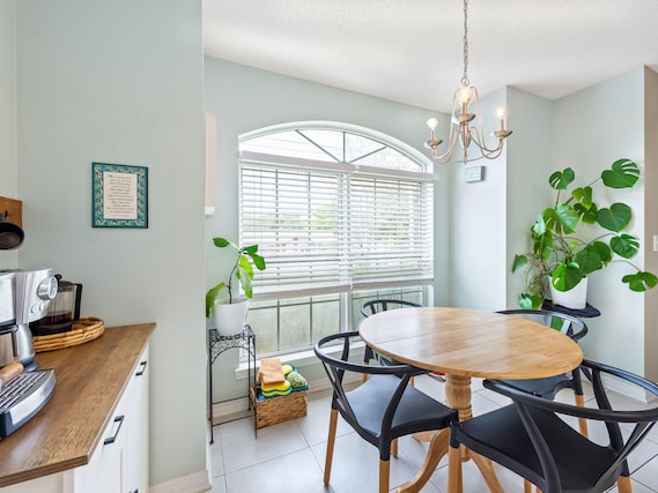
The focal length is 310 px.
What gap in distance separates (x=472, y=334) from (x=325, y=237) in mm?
1518

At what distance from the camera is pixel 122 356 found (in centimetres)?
119

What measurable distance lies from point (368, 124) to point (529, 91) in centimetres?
156

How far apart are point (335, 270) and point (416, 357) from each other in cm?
156

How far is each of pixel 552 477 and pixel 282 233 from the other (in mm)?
2173

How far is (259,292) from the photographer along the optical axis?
8.25ft

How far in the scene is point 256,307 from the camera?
2.67 meters

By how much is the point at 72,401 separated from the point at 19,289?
37 cm

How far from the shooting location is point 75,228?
1.50 metres

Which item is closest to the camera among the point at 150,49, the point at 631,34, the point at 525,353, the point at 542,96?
the point at 525,353

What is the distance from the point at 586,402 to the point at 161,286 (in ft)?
10.5

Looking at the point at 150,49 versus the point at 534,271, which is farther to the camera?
the point at 534,271

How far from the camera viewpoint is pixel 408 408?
1.44m

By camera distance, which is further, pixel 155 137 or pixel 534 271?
pixel 534 271

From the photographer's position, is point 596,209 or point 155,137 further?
point 596,209

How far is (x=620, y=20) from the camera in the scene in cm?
189

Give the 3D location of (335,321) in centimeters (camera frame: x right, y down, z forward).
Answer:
(8, 71, 296)

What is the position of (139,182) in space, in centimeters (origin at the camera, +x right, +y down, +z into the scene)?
(-92, -31, 158)

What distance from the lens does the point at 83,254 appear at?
1.51 metres

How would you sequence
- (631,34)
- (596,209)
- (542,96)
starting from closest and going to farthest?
(631,34)
(596,209)
(542,96)

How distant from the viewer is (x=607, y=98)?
8.55 feet

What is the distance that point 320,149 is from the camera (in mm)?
2857

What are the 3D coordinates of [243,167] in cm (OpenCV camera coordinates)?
(-67, -63, 252)
